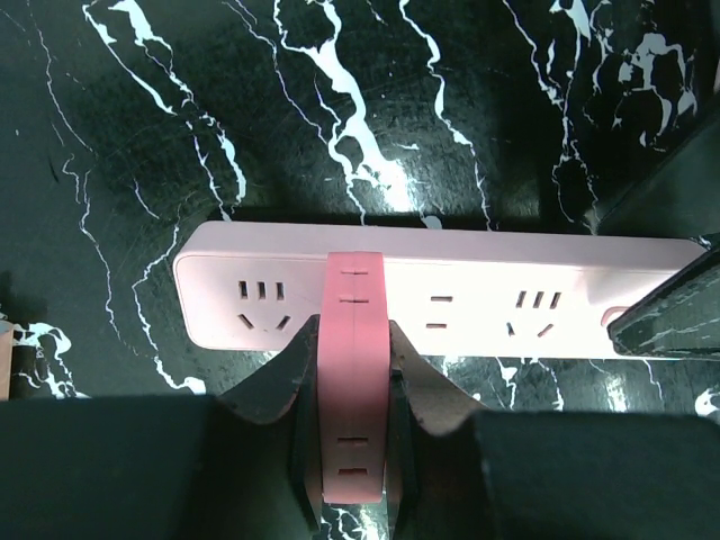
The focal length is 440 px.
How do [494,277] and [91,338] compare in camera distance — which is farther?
[91,338]

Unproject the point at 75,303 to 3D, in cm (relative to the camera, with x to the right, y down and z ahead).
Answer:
(-11.8, 1.2, 18.0)

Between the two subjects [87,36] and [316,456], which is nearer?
[316,456]

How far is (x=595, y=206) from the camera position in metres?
0.202

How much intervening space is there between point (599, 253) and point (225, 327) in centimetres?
13.9

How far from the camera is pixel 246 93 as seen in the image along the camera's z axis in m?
0.168

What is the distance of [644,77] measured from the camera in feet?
0.619

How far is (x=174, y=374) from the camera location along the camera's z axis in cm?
19.5

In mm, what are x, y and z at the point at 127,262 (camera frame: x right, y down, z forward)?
(-96, -5, 179)

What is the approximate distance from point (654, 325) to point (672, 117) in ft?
0.394

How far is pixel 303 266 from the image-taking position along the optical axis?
147 mm

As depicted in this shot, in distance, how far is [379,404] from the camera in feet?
0.330

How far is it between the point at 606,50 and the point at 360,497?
19.8cm

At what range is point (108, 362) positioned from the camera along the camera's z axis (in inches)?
7.43

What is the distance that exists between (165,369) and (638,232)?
209mm

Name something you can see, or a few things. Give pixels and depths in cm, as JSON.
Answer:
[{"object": "plug", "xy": [356, 371], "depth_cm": 9.8}, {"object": "power strip", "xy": [473, 304], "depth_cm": 15.7}]

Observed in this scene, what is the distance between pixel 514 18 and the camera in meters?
0.175
